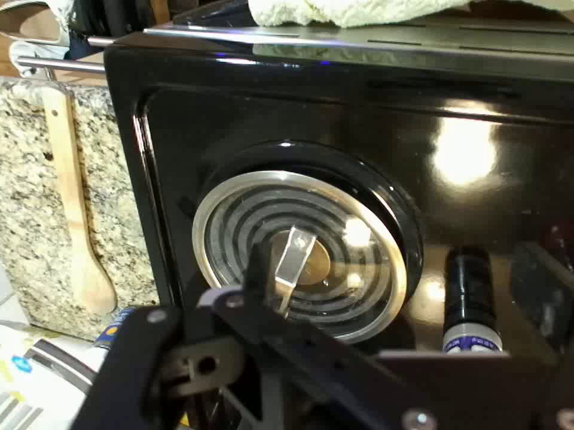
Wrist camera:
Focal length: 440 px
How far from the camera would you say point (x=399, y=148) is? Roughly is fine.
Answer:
289 mm.
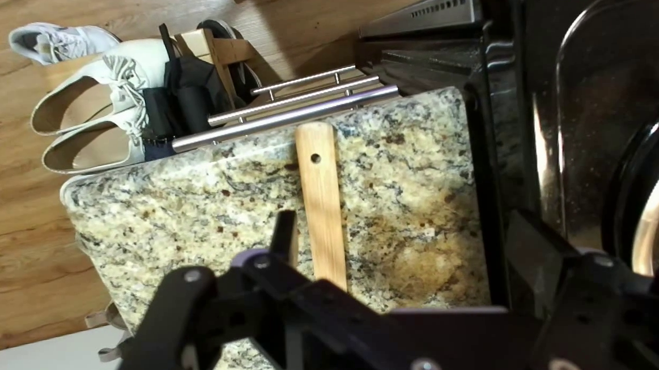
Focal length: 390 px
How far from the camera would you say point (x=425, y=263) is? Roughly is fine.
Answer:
285 mm.
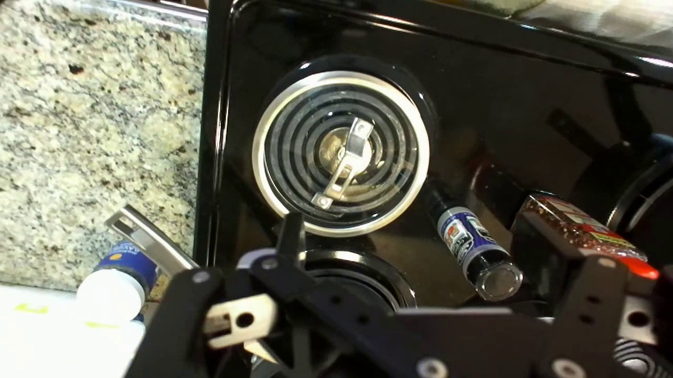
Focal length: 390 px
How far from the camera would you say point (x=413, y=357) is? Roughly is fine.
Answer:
72 mm.
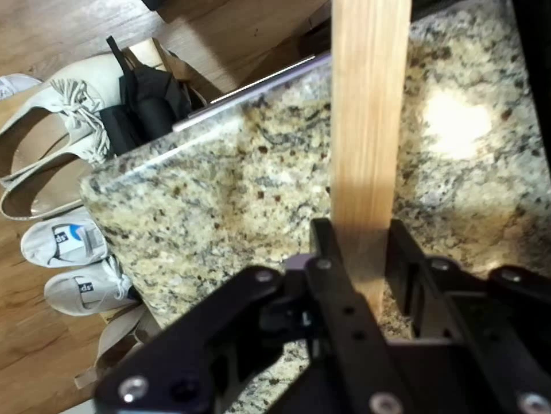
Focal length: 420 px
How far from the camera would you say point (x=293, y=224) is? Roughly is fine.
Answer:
270 mm.
